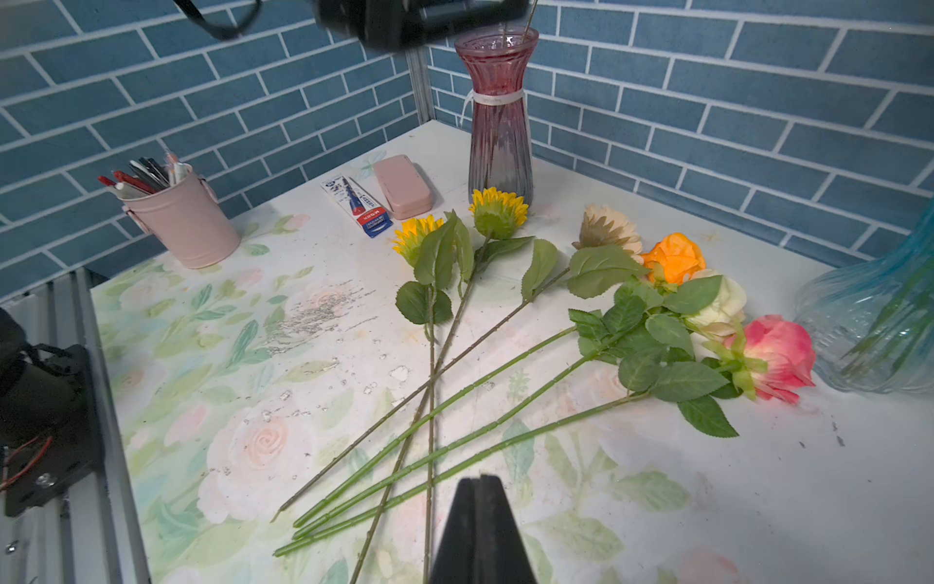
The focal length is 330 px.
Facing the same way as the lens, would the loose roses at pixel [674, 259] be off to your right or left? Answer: Right
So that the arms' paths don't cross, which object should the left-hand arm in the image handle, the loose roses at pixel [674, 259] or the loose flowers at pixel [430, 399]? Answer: The loose flowers
